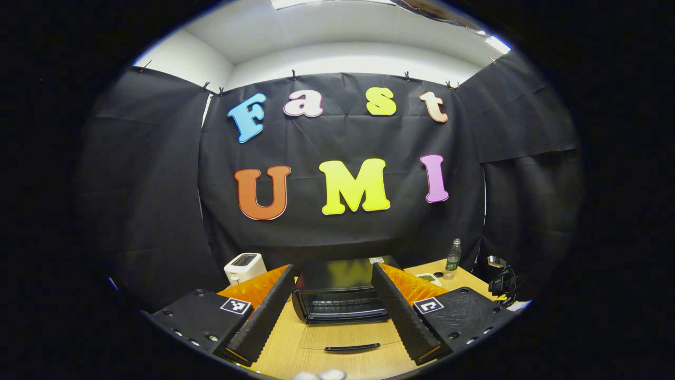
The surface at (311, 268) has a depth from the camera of 495 millimeters.
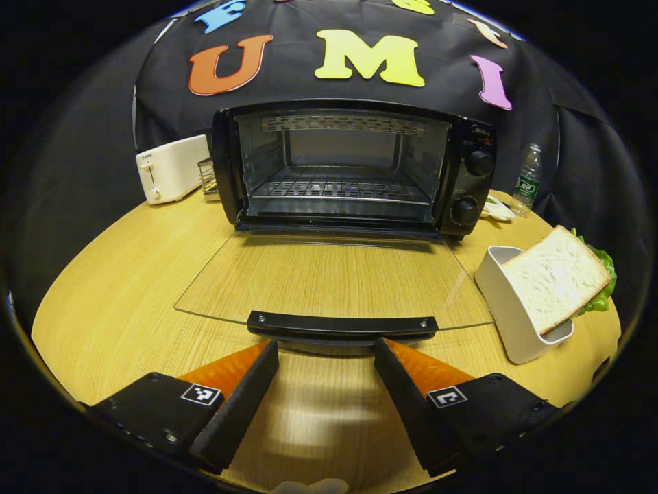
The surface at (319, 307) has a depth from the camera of 185 millimeters.
